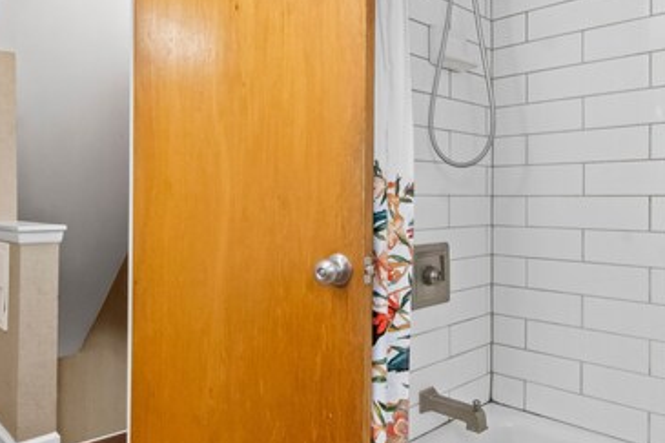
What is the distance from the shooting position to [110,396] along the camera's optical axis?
3237 millimetres

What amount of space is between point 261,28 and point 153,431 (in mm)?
1000

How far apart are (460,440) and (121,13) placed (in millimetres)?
2472

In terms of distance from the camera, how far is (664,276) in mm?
1320

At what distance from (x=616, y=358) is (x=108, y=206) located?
280cm

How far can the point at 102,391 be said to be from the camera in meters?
3.23

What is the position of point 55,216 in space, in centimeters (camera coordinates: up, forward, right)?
(4, 331, -148)

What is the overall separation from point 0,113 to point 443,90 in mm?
2367

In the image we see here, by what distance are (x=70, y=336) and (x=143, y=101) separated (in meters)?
2.43

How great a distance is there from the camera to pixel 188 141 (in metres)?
1.35

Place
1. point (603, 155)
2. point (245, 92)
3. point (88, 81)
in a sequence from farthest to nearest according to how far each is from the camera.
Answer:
point (88, 81)
point (603, 155)
point (245, 92)

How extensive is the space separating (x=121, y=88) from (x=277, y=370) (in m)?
2.36

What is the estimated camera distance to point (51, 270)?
9.05ft

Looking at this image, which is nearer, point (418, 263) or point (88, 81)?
point (418, 263)

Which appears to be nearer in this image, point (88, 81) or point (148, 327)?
point (148, 327)

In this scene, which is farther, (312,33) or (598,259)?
(598,259)

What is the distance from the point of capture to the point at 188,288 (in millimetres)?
1356

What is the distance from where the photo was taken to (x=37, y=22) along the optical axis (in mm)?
2753

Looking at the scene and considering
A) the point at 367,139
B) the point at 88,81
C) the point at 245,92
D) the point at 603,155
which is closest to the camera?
the point at 367,139

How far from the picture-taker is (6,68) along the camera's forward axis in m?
2.92

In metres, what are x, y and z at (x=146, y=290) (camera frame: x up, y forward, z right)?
(-0.17, 1.49, -0.45)

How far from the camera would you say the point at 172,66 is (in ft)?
4.56

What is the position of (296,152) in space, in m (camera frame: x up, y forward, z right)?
(0.14, 1.10, -0.06)
